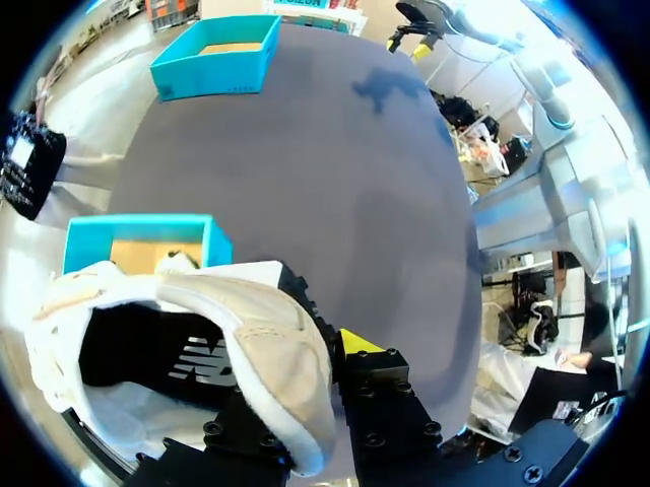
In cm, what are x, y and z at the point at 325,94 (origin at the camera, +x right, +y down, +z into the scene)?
(0.6, -42.9, 48.8)

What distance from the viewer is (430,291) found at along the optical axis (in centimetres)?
44.2

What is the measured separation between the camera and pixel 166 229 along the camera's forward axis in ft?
0.796

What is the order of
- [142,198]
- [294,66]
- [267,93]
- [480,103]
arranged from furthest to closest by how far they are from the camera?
[480,103] > [294,66] > [267,93] > [142,198]

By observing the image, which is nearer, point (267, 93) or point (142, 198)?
point (142, 198)

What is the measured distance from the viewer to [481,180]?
1.813 m

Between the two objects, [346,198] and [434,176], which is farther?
[434,176]

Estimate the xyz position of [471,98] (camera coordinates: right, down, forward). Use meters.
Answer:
(1.839, -1.856, 1.679)

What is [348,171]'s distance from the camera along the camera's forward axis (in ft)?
1.471

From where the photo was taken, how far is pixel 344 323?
381mm

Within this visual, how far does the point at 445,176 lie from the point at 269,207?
0.502 metres

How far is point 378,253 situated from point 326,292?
134mm

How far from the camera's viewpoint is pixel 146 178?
0.333 meters

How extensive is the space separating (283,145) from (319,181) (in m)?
0.115

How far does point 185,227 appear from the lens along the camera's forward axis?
24.0 cm

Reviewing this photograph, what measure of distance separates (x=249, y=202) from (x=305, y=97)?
338 mm

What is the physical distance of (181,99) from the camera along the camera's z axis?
1.256 feet
